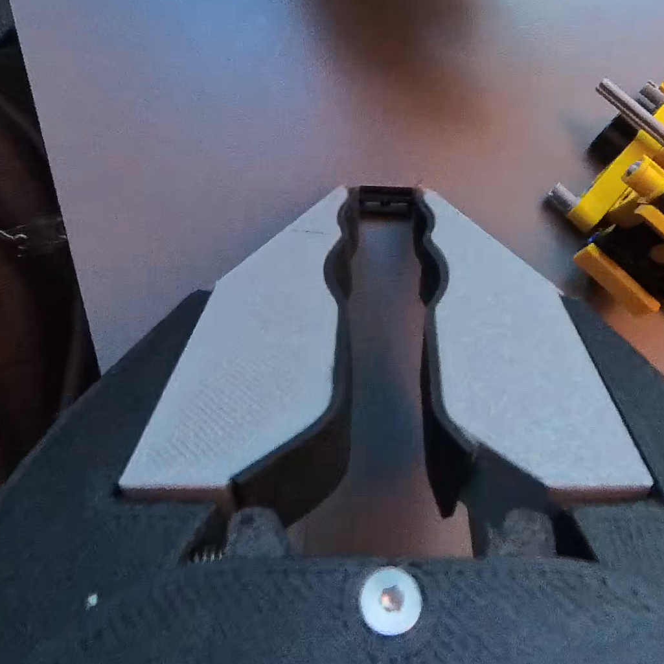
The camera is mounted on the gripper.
Operator: Depth of the spot at (528, 12) from the viewer?
(a) 15.2 cm
(b) 1.7 cm
(c) 7.2 cm
(d) 3.5 cm
Robot: a
Operator: Judging from the image, how far is the spot at (464, 86) from the spot at (474, 51)?
Robot: 1.3 cm
Operator: between the spot at (383, 484) and the spot at (74, 487) which is further from camera
(a) the spot at (383, 484)
(b) the spot at (74, 487)
Robot: a
Operator: Along the viewing direction, how far away is the spot at (464, 86)?
(a) 7.2 cm
(b) 15.1 cm
Robot: b
